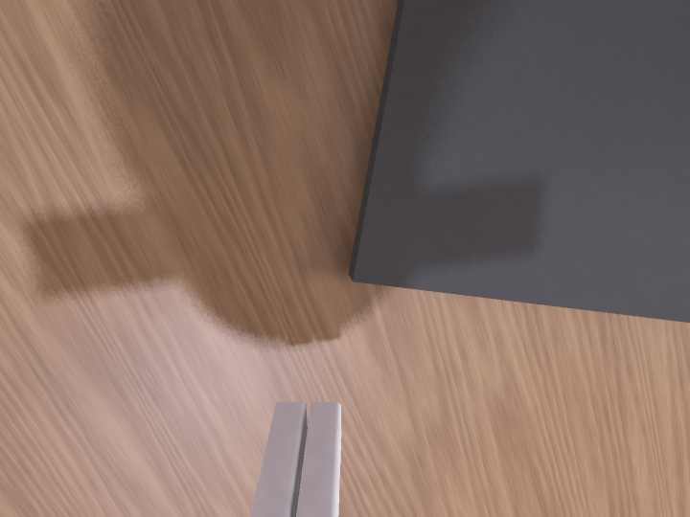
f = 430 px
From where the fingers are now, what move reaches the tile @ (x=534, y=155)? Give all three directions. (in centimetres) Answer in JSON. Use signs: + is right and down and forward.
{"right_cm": 5.4, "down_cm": -5.0, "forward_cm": 3.7}
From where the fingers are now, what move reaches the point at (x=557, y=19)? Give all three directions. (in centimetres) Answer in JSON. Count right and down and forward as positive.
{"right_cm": 5.6, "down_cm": -8.0, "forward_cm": 4.3}
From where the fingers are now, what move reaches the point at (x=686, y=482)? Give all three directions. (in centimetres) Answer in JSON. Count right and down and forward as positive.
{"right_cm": 12.8, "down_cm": 6.5, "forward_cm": 3.7}
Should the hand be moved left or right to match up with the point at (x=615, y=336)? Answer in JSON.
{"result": "right"}
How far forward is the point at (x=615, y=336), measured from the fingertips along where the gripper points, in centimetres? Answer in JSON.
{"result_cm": 4.0}
